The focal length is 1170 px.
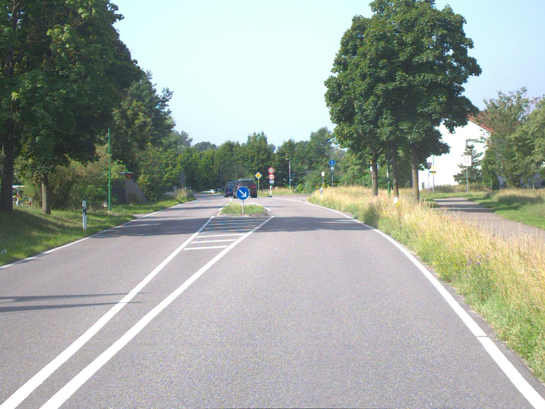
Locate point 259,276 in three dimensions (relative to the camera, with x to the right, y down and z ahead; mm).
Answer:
(-205, 1147, 18677)

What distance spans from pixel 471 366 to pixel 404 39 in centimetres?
4188

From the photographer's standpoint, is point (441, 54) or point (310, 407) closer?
point (310, 407)

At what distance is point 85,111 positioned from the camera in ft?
128

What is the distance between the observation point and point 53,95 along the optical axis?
34.5 meters

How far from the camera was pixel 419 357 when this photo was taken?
10.3 m

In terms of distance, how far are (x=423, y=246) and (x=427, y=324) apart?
1414 centimetres

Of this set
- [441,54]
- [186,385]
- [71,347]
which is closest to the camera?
[186,385]

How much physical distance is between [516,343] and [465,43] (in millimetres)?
42112

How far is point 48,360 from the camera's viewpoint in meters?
10.0

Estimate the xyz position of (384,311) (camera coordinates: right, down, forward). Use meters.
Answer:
(1.33, 1.26, 13.82)

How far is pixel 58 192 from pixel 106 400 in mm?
37833

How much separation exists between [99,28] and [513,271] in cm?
2993

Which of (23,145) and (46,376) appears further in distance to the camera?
(23,145)

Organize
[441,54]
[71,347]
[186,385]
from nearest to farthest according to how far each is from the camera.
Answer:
[186,385] → [71,347] → [441,54]

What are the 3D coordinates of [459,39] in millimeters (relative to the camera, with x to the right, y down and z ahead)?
(8306, -7272, 51624)

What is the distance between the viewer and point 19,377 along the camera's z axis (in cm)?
904

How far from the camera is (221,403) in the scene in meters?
8.04

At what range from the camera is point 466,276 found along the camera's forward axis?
1706cm

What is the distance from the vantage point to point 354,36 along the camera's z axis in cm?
5269

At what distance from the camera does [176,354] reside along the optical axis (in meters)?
10.2

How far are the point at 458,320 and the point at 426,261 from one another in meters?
9.62
